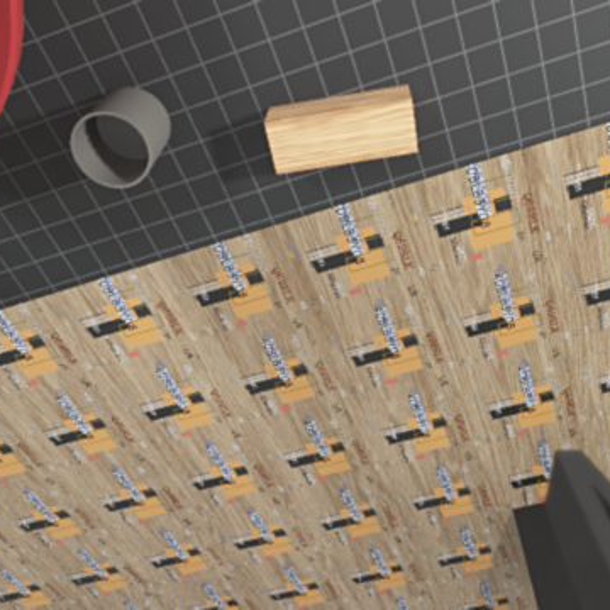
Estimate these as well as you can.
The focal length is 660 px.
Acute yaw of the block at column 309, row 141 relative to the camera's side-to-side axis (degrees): 12
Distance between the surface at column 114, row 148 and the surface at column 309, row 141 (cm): 10.0
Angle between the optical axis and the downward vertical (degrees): 34
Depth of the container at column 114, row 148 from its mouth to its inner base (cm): 3.2
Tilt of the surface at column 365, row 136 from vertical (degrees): 90
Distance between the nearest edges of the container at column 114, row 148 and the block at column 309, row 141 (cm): 5.0
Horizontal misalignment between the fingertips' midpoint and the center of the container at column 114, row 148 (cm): 10.1
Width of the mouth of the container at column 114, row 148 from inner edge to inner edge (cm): 3.3
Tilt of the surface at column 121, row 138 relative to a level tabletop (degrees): 0
